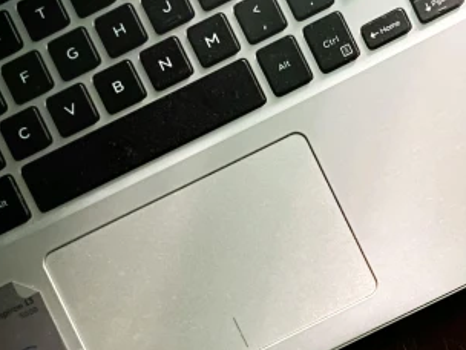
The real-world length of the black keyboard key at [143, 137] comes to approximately 8.8 cm.
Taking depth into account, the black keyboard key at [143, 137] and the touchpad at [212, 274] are 5.4 cm apart.
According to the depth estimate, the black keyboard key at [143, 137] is 48.0 cm from the camera.
